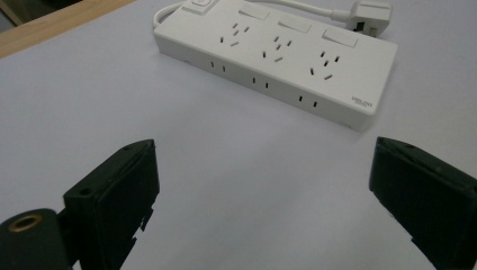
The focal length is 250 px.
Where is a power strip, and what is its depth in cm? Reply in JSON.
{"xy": [315, 64], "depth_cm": 20.4}
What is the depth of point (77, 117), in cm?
22.2
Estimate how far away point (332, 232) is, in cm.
16.2
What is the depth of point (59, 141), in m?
0.21
